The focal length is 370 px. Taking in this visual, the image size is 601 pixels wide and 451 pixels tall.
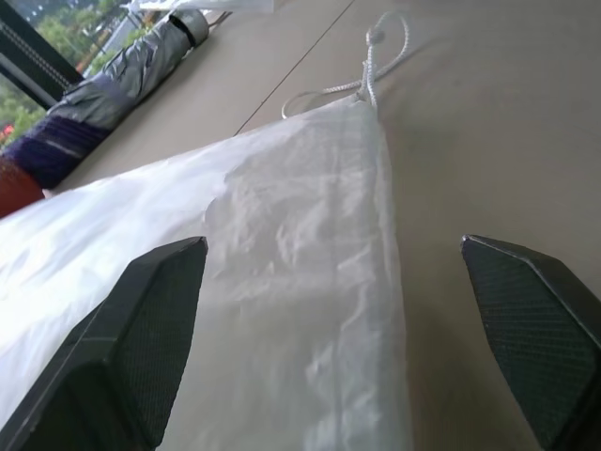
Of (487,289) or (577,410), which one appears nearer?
(577,410)

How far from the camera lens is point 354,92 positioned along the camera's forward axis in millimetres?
198

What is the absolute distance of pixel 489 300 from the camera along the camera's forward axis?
0.09m

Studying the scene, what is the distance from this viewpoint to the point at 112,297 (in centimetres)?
6.5

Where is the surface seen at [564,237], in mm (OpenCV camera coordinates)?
(84, 2, 116)

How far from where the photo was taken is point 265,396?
10.1 cm

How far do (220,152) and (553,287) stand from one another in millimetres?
169

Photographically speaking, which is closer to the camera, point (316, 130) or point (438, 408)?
point (438, 408)

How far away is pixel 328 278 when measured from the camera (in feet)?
0.39

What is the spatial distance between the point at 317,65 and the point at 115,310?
0.720 feet

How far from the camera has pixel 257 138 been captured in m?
0.18

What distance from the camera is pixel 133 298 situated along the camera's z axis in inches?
2.55

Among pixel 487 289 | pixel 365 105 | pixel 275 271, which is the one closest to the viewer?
pixel 487 289

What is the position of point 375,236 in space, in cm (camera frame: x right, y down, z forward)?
(2.6, 0.2, 13.1)

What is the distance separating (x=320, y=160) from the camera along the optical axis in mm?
159

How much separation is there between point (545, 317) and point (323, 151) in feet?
0.37

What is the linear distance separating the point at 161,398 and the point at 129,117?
0.39 m

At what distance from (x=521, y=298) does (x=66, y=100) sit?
1.295 ft

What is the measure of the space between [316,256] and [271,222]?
27 mm

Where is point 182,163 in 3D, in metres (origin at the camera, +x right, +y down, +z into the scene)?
(-0.069, -0.039, 0.212)

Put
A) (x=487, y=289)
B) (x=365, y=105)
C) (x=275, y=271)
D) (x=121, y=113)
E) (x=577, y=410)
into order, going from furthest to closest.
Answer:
(x=121, y=113)
(x=365, y=105)
(x=275, y=271)
(x=487, y=289)
(x=577, y=410)

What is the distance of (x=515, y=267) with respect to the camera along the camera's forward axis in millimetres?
78

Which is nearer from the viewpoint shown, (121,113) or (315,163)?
(315,163)
